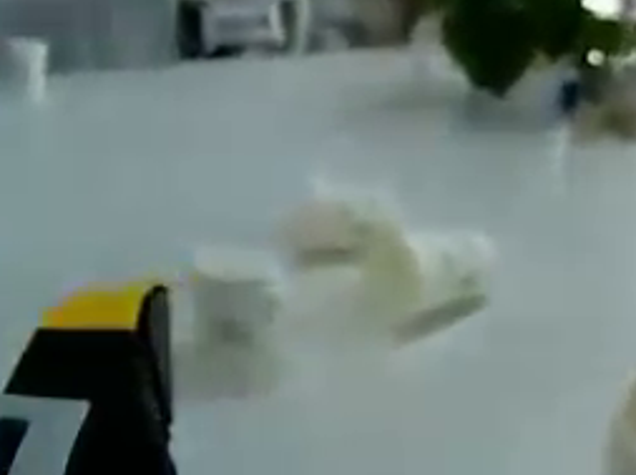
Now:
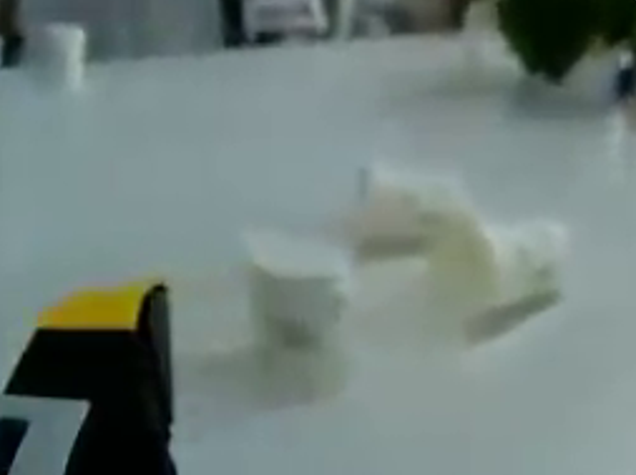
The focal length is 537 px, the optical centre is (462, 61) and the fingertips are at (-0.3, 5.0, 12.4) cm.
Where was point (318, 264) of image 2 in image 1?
[252, 268]
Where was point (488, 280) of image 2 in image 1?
[412, 288]
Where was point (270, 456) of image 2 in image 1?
[209, 442]
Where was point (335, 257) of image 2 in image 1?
[269, 263]
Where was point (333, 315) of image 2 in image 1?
[266, 316]
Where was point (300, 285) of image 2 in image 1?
[236, 287]
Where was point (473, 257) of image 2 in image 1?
[398, 266]
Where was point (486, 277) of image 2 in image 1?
[410, 285]
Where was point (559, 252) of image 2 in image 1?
[485, 261]
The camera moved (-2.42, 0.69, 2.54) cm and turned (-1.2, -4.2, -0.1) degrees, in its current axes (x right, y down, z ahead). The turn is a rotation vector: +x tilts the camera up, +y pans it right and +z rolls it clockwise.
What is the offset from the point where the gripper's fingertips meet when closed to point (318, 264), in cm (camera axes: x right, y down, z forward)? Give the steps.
Match in image 1: (252, 268)
Lens distortion: too large to triangulate
Depth ≈ 24.8 cm
Right of the camera ≈ -7.2 cm
Down from the camera ≈ 10.2 cm
From the fingertips = (right, down, depth) − fingertips = (-7.2, 10.2, 24.8) − (-0.3, 5.0, 12.4) = (-6.9, 5.2, 12.4) cm
Between the fingers? no
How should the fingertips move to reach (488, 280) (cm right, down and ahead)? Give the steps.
Match in image 1: (412, 288)
Lens distortion: too large to triangulate
Depth ≈ 31.0 cm
Right of the camera ≈ 1.6 cm
Down from the camera ≈ 13.4 cm
From the fingertips = (right, down, depth) − fingertips = (1.6, 13.4, 31.0) − (-0.3, 5.0, 12.4) = (1.9, 8.4, 18.6) cm
Between the fingers? no
